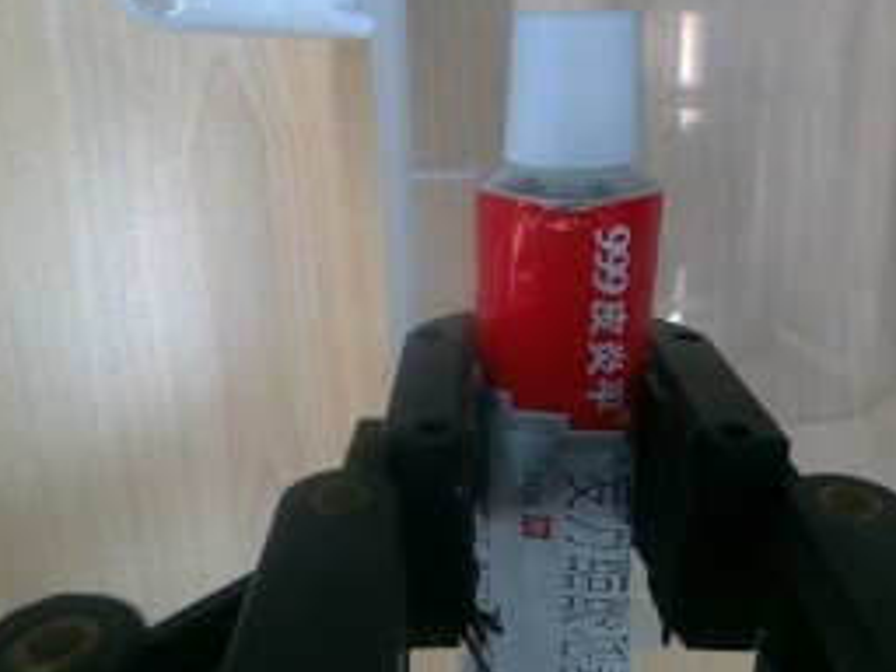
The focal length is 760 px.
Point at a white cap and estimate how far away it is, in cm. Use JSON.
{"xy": [575, 47], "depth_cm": 8.2}
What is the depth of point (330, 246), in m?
0.237
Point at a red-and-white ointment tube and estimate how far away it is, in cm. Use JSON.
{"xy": [565, 201], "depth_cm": 8.2}
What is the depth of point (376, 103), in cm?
22.7
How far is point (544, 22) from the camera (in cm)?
8.3
